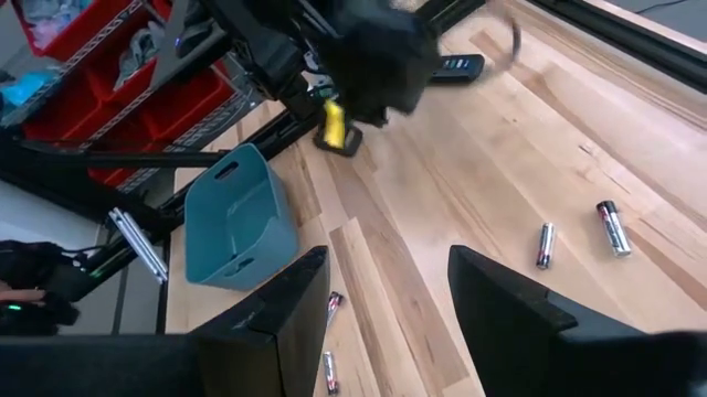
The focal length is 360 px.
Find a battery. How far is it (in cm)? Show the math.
Location: (608, 211)
Endpoints: (603, 200), (624, 255)
Size in the image = √((624 - 603)² + (255 - 200)²) = 59 px
Physical size ≈ 5.1 cm
Depth = focal length × physical size / size in the image = 360 × 5.1 / 59 = 31.1 cm
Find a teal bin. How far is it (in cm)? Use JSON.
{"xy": [239, 225], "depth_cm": 59.3}
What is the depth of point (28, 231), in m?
2.441
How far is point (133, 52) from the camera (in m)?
2.031
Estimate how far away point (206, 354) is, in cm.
3.6
